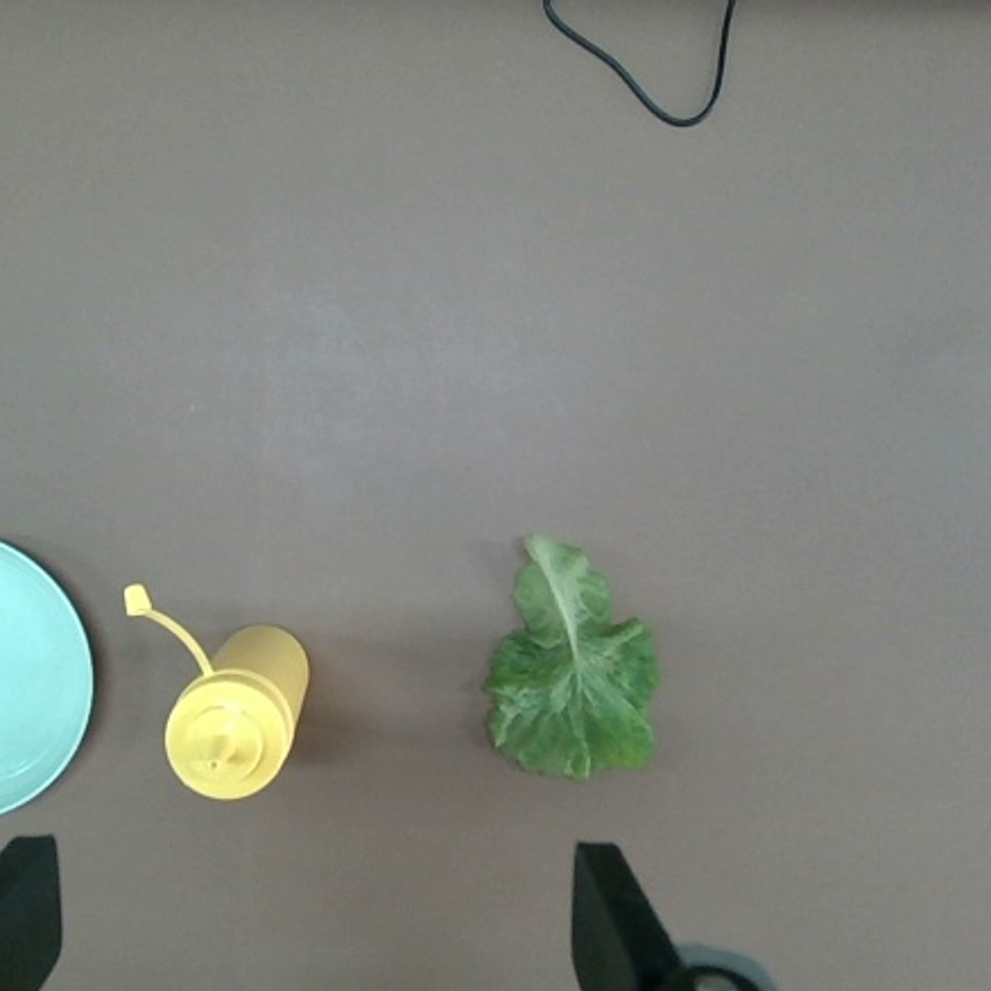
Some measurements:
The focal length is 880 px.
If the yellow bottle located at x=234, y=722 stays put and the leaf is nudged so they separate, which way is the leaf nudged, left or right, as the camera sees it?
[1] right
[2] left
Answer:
1
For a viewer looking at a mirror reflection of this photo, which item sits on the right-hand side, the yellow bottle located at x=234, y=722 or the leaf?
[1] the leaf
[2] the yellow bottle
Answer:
2
